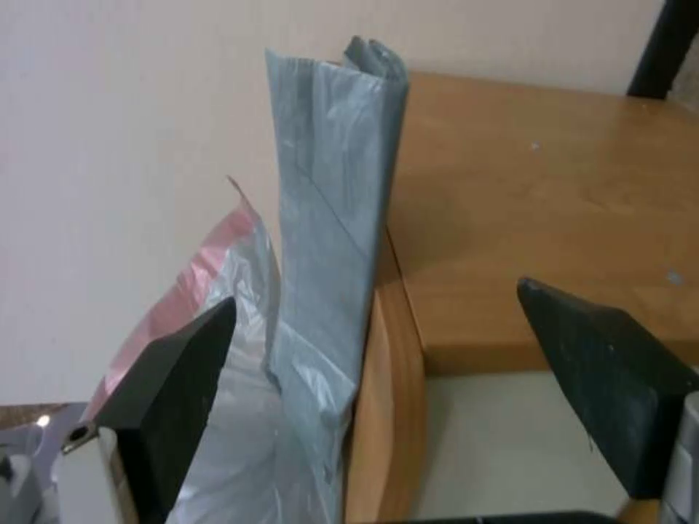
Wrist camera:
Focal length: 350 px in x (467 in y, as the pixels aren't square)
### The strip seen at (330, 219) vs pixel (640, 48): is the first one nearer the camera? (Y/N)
Y.

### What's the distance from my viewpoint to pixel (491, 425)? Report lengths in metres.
0.150 metres.

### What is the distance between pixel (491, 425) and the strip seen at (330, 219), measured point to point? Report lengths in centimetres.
9.4 centimetres.

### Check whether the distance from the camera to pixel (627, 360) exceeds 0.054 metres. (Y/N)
Y.

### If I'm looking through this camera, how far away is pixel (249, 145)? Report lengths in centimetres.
43.9 centimetres.

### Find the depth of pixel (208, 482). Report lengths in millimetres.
196 millimetres.

